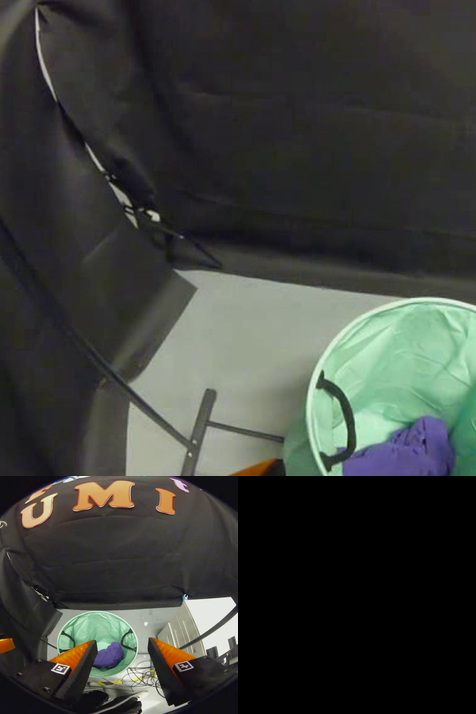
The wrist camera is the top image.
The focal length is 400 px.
Question: Of the pale grey floor at [241, 336] and pixel [69, 215], which has the smaller depth? Tell me briefly.
Answer: Pixel [69, 215], it seems.

Question: What's the spatial distance between the pale grey floor at [241, 336] and the round mint-green fabric laundry hamper at [454, 331] (cm)? A rough figure will do. Tell me briefly.
Answer: 62 centimetres

Question: Give me the range from the camera to the round mint-green fabric laundry hamper at [454, 331]. [cm] A rough figure will do. Tell me briefly.
Answer: Estimated at 56 centimetres.

